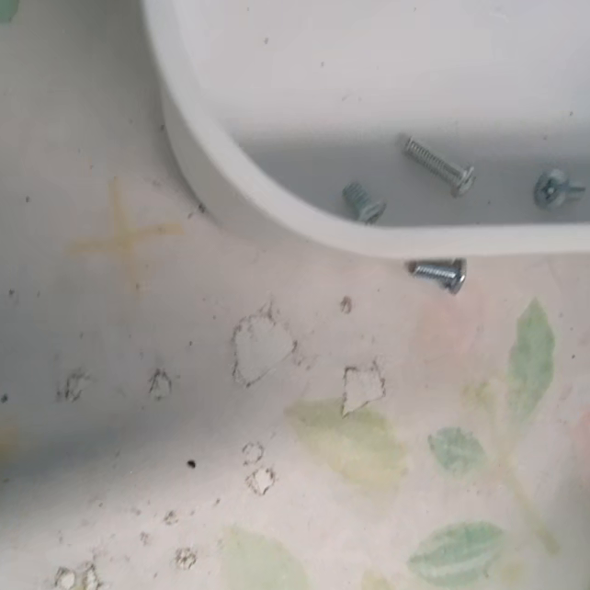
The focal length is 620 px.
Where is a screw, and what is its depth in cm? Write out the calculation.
Location: (458, 175)
Endpoints: (401, 150), (470, 185)
Size in the image = √((470 - 401)² + (185 - 150)²) = 77 px
True size ≈ 2.6 cm
Distance = focal length × true size / size in the image = 620 × 2.6 / 77 = 20.9 cm
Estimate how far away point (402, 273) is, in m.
0.200
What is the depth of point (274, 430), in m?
0.191
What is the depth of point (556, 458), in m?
0.219
